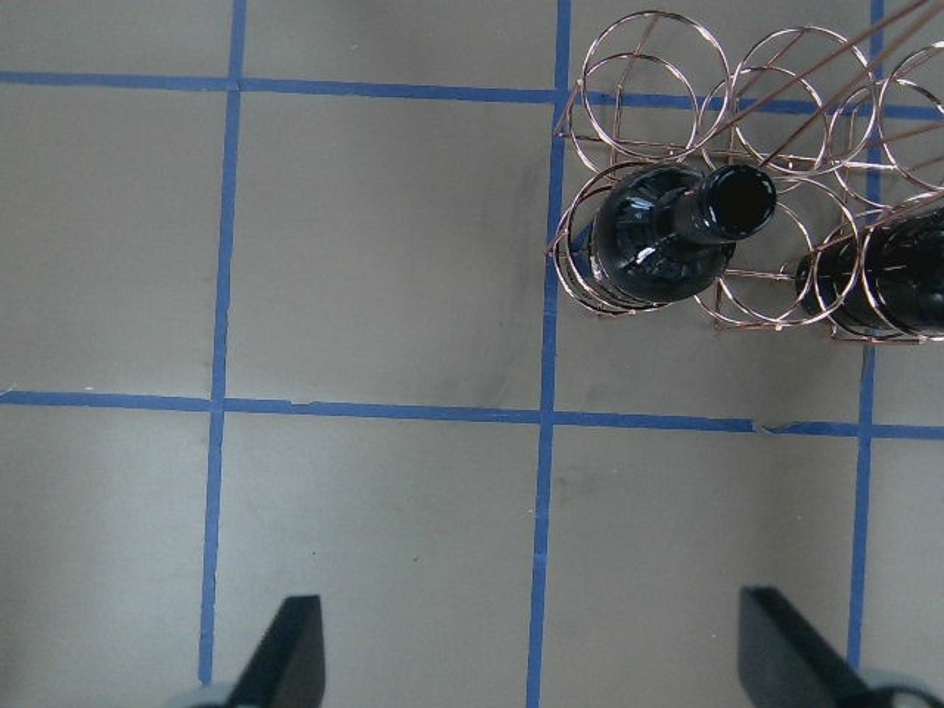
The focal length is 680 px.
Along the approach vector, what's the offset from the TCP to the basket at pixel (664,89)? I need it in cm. 36.7 cm
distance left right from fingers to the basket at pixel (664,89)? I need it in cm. Right 12.7 cm
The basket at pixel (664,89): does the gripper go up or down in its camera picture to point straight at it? Up
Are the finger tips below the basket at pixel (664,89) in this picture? Yes
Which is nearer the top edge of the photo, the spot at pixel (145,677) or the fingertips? The fingertips
